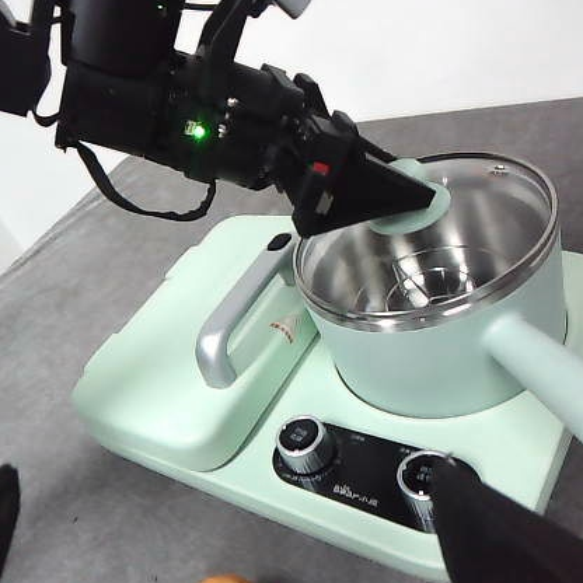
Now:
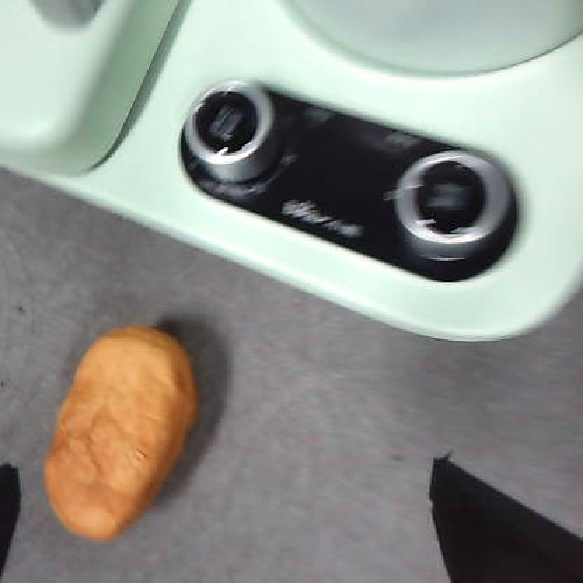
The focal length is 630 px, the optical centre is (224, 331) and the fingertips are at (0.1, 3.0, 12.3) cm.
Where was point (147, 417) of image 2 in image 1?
out of view
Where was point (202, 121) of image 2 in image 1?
[285, 434]
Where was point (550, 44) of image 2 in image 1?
[489, 403]
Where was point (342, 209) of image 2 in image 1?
[368, 488]
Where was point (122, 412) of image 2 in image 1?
out of view
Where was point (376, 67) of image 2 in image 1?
[391, 414]
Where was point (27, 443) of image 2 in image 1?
out of view
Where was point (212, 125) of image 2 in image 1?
[290, 436]
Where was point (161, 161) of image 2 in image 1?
[261, 464]
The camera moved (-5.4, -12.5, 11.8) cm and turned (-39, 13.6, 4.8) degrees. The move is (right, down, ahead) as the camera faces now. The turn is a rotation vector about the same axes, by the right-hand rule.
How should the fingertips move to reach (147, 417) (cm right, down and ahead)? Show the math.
In image 1: out of view, so can't triangulate
Depth: about 26.3 cm
Right of the camera = (x - centre x) * depth / focal length = (147 - 224) * 26.3 / 630 = -3.2 cm
Down from the camera = (y - centre y) * depth / focal length = (417 - 331) * 26.3 / 630 = 3.6 cm
Offset = (right, down, depth) - fingertips = (-3.2, 3.6, 26.3) - (0.1, 3.0, 12.3) = (-3.3, 0.6, 14.0) cm
Between the fingers? no
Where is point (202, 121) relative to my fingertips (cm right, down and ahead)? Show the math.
In image 1: (285, 434)
Lens distortion: small
Without the rotation = (285, 434) rotated by (39, -13.6, -4.8) degrees = (115, -31)
Parallax in y = -31 - 121 = -152 px
Pixels from centre = -31 - 331 = -362 px
Depth = (focal length * move down - pixels from centre * move ahead) / parallax = (630 * (-12.5) - (-362) * 11.8) / (-152) = (-7875 - (-4271.6)) / (-152) = -3603.4 / (-152) = 23.7 cm
Right of the camera = (x - centre x) * depth / focal length = (202 - 224) * 23.7 / 630 = -0.8 cm
Down from the camera = (y - centre y) * depth / focal length = (121 - 331) * 23.7 / 630 = -7.9 cm
Offset = (right, down, depth) - fingertips = (-0.8, -7.9, 23.7) - (0.1, 3.0, 12.3) = (-0.9, -10.9, 11.4) cm
Between the fingers? no
